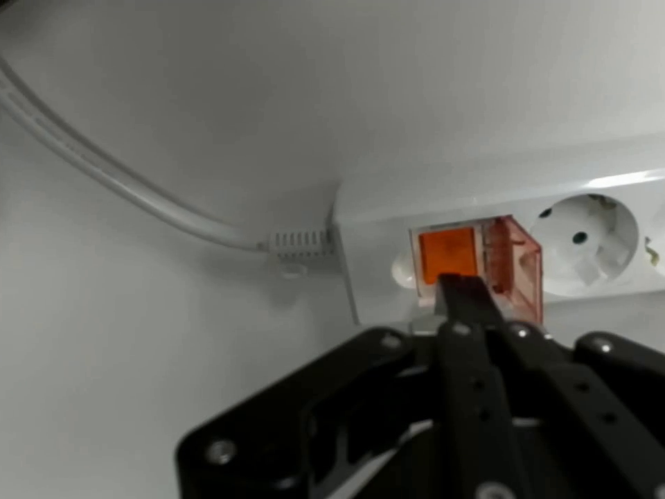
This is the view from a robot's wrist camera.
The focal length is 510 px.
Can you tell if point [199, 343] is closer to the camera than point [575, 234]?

No.

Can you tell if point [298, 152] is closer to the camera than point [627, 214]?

No.

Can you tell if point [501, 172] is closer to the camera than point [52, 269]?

Yes.

